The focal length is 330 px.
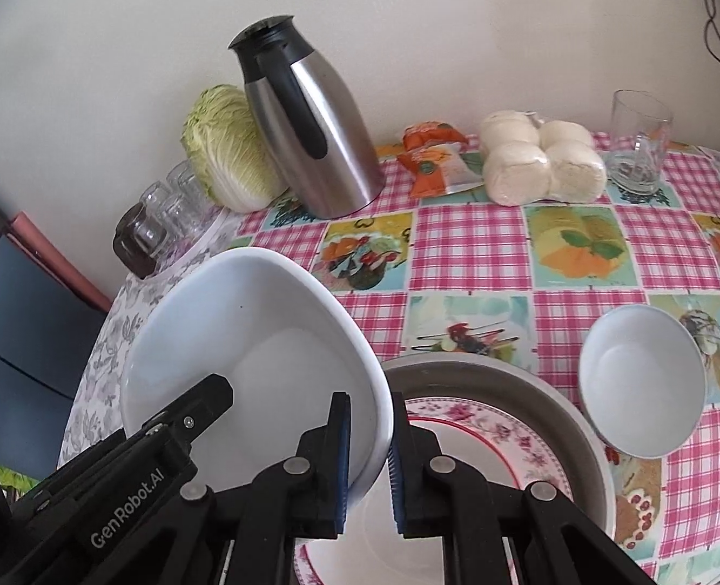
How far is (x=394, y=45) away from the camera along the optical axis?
395 mm

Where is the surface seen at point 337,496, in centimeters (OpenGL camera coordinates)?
(-0.5, -4.8, -6.8)

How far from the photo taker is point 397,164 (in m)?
0.476

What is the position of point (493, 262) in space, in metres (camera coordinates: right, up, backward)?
(0.135, 0.032, -0.317)

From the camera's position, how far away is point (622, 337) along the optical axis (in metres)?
0.196

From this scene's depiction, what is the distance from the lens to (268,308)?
14.5 centimetres

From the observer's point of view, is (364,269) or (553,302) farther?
(364,269)

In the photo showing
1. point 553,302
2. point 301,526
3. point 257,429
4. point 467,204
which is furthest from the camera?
point 467,204

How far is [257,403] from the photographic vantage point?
0.150 meters

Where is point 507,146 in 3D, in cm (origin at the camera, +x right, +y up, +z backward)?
(15.6, 15.8, -30.5)

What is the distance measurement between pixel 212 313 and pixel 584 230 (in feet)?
1.165

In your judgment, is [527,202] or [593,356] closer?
[593,356]

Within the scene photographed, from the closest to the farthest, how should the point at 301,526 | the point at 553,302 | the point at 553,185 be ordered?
1. the point at 301,526
2. the point at 553,302
3. the point at 553,185

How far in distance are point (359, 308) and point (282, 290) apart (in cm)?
21.1

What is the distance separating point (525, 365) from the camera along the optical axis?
249 millimetres

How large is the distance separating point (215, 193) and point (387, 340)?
1.197 feet

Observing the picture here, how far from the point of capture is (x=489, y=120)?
0.356 meters

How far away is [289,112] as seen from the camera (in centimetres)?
28.1

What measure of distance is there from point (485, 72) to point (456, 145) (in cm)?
14.8

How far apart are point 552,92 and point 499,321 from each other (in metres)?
0.405

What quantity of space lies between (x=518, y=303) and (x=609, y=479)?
0.182 meters

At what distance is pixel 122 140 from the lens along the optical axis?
1.895 ft

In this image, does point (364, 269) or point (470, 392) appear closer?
point (470, 392)
